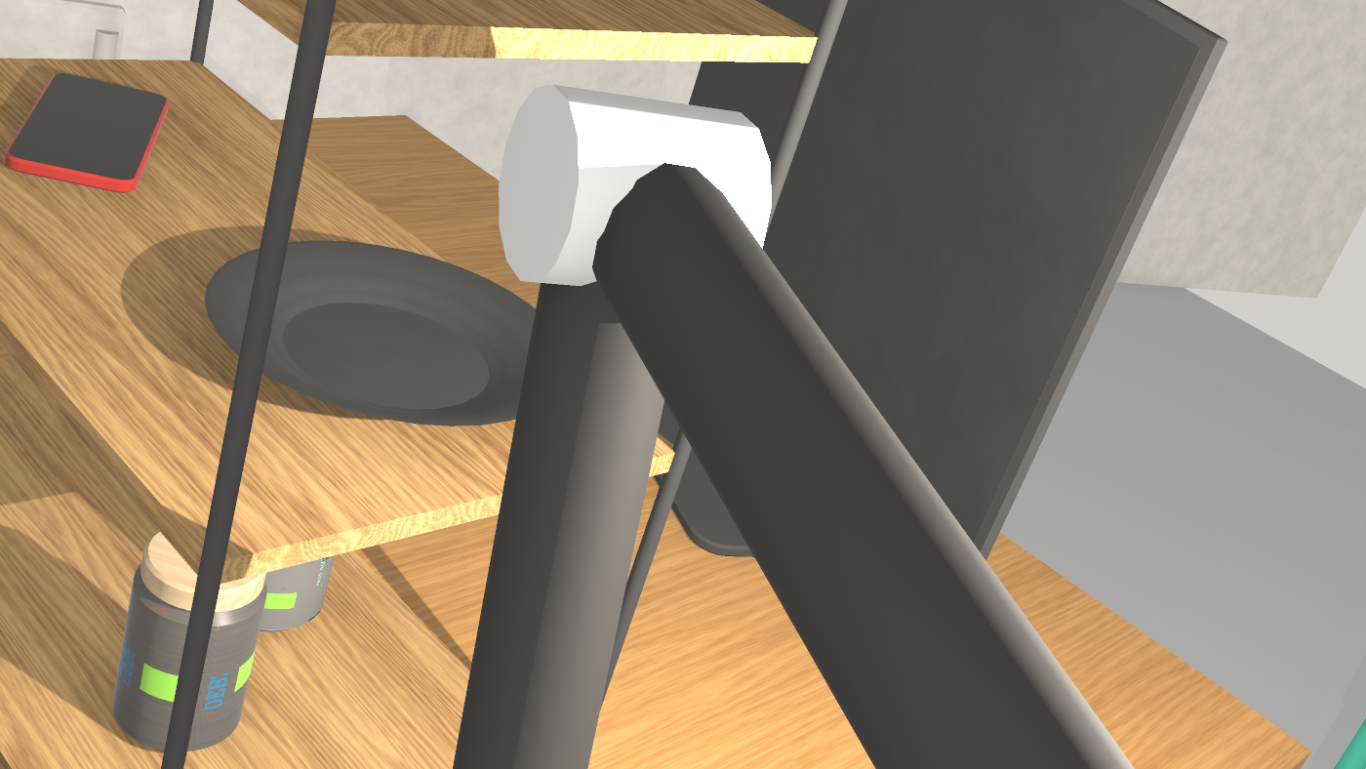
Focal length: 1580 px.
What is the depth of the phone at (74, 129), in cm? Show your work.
Real size ≈ 7.2 cm
Opposite edges: (26, 118), (152, 147)
Apparent size = √((152 - 26)² + (147 - 118)²) = 129 px
Depth = focal length × real size / apparent size = 1580 × 7.2 / 129 = 88.2 cm
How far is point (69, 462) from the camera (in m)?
1.049
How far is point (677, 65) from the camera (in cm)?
386.6
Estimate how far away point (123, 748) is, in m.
0.844
